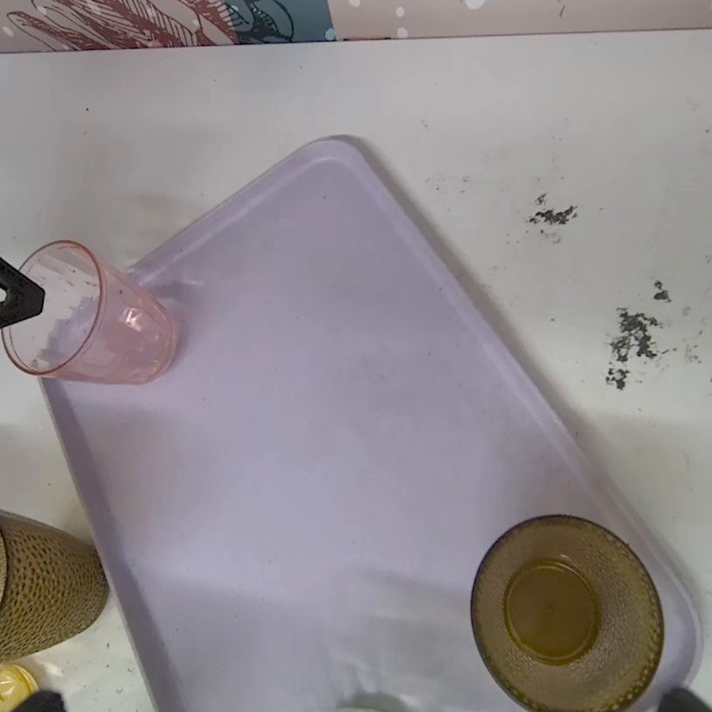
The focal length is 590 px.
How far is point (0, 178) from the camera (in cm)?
50.2
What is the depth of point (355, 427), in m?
0.363
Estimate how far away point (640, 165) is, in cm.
37.7
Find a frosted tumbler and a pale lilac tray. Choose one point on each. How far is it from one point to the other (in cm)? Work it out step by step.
Frosted tumbler: pixel (103, 336), depth ≈ 33.8 cm
Pale lilac tray: pixel (302, 486), depth ≈ 35.9 cm
Difference in the image plane ≈ 13.9 cm
Depth difference = 35.9 - 33.8 = 2.1 cm
Distance = √(difference in the image plane² + depth difference²) = √(13.9² + 2.1²) = 14.1 cm
